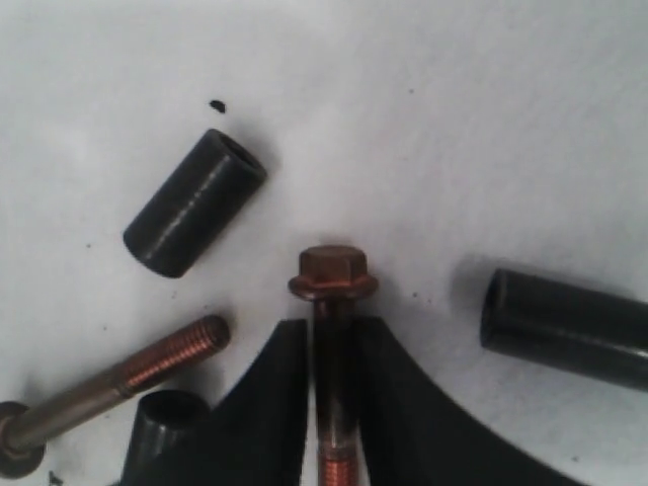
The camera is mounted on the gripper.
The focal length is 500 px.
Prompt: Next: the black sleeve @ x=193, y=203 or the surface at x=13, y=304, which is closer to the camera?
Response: I'd say the black sleeve @ x=193, y=203.

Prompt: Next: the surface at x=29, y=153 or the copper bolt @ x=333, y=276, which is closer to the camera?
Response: I'd say the copper bolt @ x=333, y=276.

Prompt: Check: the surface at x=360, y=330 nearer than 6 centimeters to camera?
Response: No

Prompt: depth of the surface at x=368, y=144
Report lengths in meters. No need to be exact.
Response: Around 0.11 meters.

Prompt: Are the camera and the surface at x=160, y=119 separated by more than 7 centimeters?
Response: Yes

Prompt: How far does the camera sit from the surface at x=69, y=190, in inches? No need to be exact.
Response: Somewhere near 5 inches.

